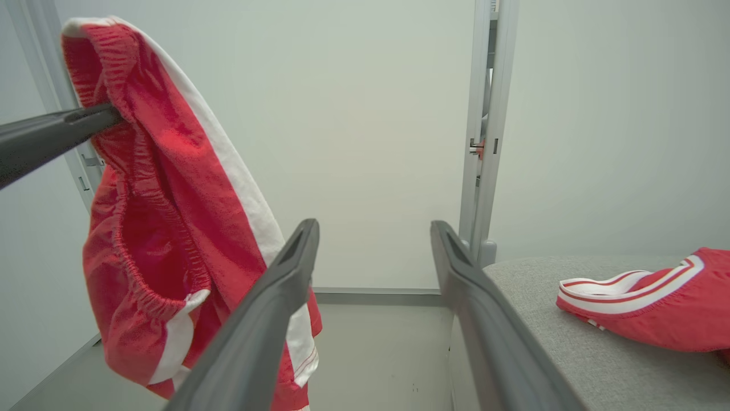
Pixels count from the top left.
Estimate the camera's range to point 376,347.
Its depth is about 71 cm.
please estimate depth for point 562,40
The camera is 55 cm from point 562,40.
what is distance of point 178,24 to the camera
Estimated at 60 cm.
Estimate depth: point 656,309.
I'd estimate 24 cm.
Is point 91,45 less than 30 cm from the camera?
yes
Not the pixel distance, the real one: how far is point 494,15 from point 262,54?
Estimated: 49 cm.
